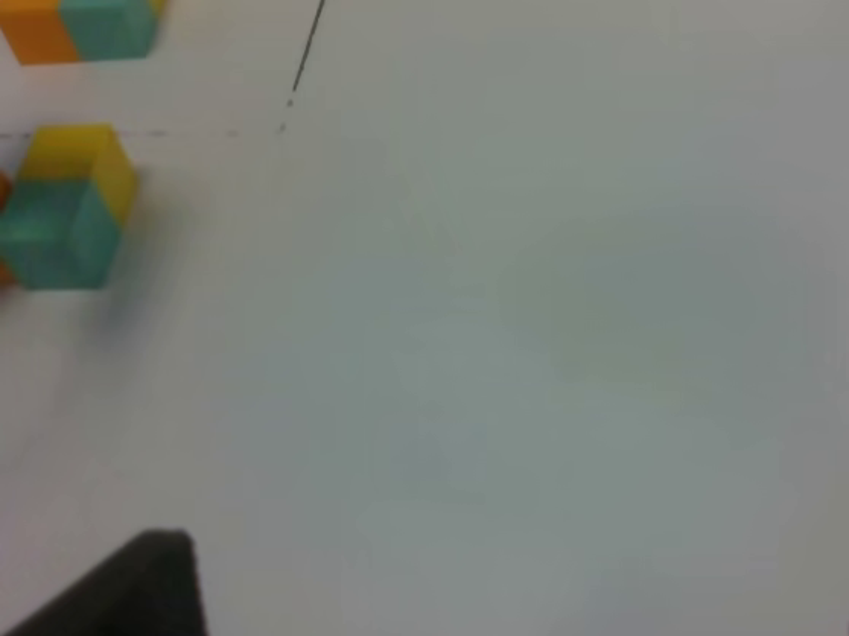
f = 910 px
I need to move sideways to line up with the teal cube at pixel (58, 230), and the move is one hundred ninety-three millimetres to the left.
I need to move sideways to line up with the yellow block at pixel (66, 152), and the move is two hundred two millimetres to the left.
In this image, the depth of the teal cube at pixel (58, 230) is roughly four hundred twelve millimetres.
Only counting the approach direction, the yellow block at pixel (66, 152) is forward of the fingertip plane by three hundred forty-three millimetres.
